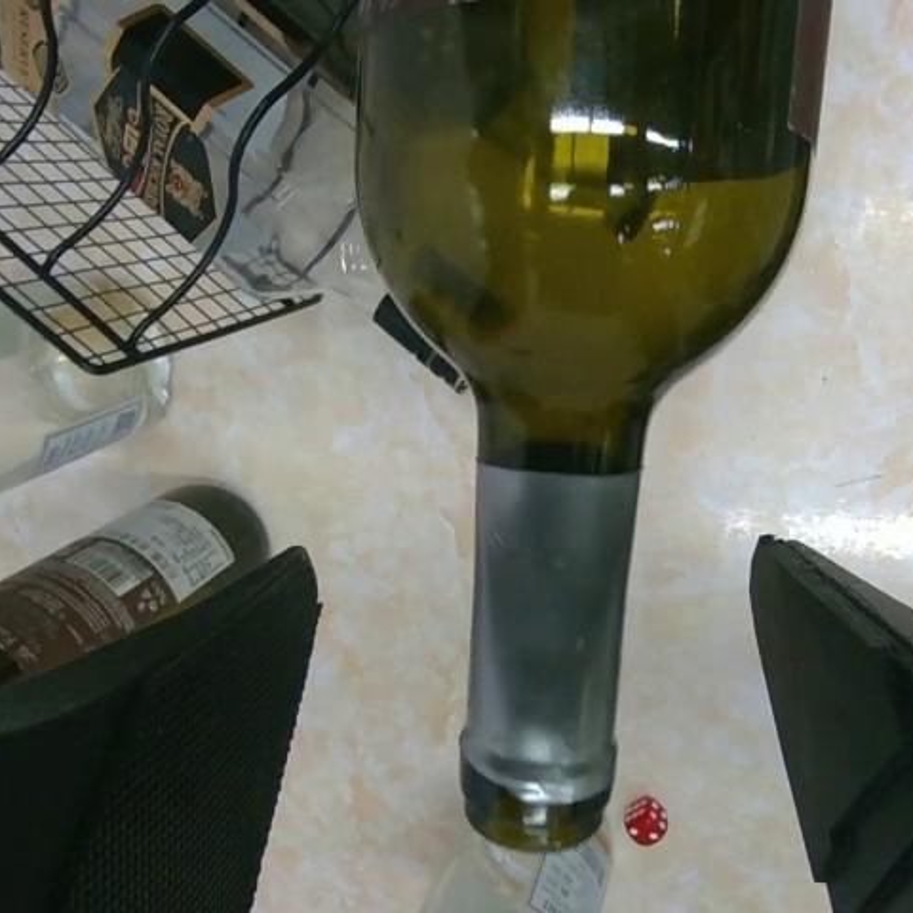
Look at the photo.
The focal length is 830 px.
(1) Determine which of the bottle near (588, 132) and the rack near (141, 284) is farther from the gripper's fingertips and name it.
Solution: rack
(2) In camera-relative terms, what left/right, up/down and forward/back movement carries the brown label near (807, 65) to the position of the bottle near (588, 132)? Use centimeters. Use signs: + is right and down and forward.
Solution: (-3, 1, -1)
